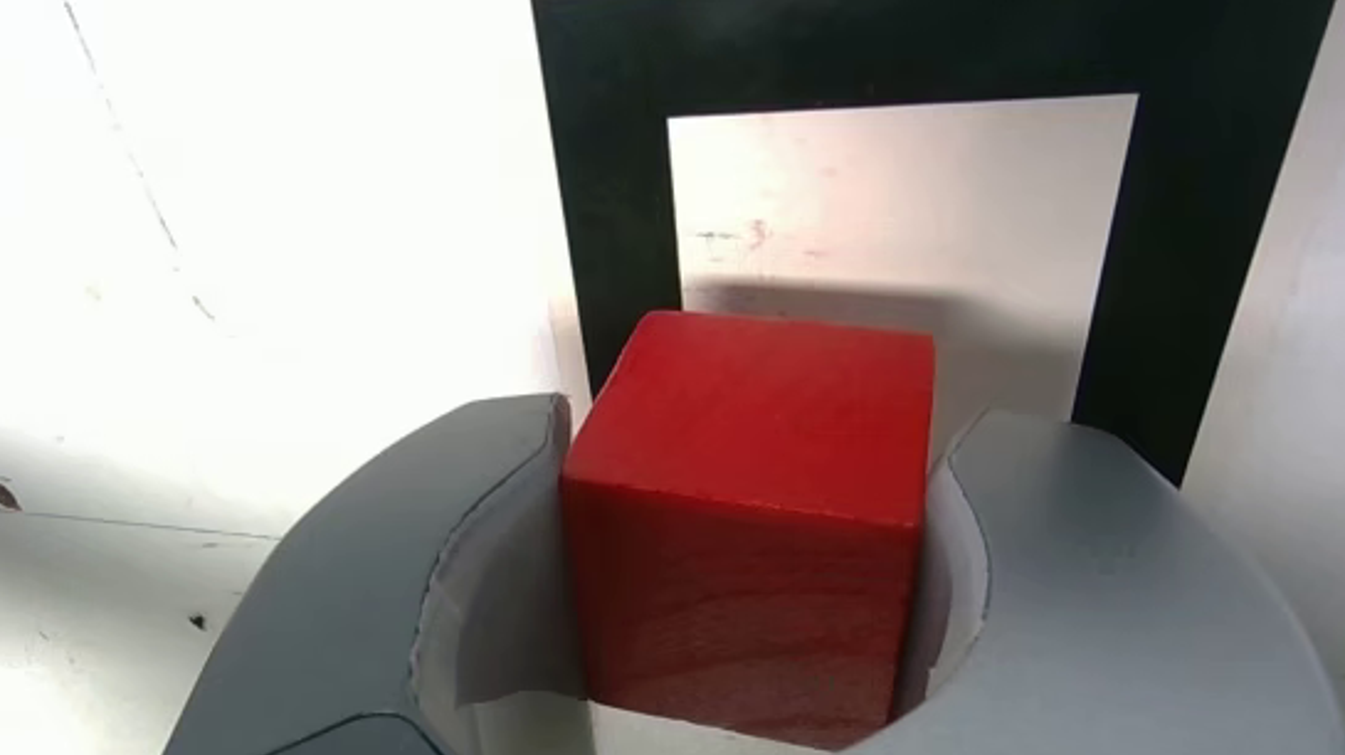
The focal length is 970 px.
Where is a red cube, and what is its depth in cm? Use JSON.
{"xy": [753, 524], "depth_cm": 10.2}
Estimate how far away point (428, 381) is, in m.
0.184
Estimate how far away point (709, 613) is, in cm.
11.1
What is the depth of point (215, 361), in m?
0.196
